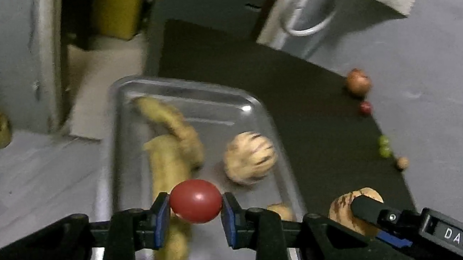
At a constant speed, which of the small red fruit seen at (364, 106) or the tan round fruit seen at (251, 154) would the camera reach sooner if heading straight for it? the tan round fruit
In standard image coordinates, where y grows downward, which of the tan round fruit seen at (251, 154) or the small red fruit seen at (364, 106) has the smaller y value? the small red fruit
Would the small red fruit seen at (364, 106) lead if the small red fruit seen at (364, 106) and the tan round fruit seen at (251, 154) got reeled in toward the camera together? no
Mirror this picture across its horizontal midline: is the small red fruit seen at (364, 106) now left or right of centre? right
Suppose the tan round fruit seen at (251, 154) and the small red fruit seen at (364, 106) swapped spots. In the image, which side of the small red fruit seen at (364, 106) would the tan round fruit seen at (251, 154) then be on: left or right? right
